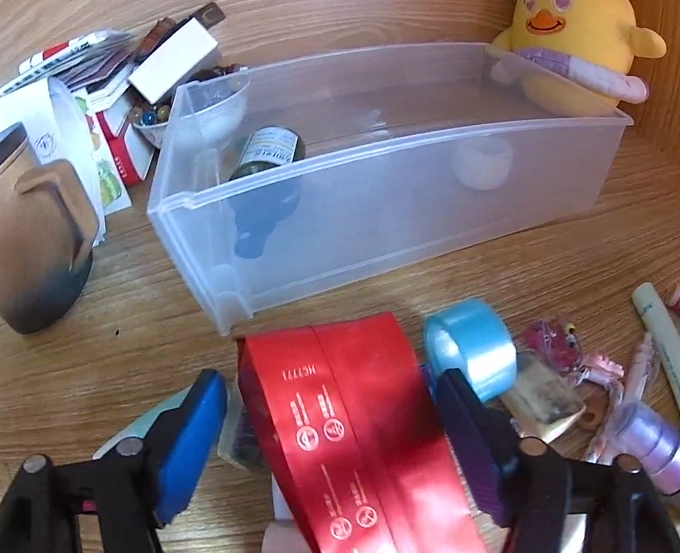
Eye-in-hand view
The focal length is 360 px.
Q1. What is the distance between the surface at (x=307, y=201) and the surface at (x=149, y=368), measured point to point?
(a) 0.060 m (b) 0.114 m
A1. (b)

Q2. How far do you reckon the surface at (x=218, y=59) is from the surface at (x=425, y=148)?
(a) 0.966 m (b) 0.504 m (c) 1.852 m (d) 0.263 m
A2. (d)

Q3. Say which is nearer to the lens: the surface at (x=187, y=251) or the surface at (x=149, y=368).
(a) the surface at (x=149, y=368) (b) the surface at (x=187, y=251)
A3. (b)

Q4. Would you say the surface at (x=425, y=148) or the surface at (x=340, y=419) is farther from the camera?
(a) the surface at (x=425, y=148) (b) the surface at (x=340, y=419)
A4. (a)

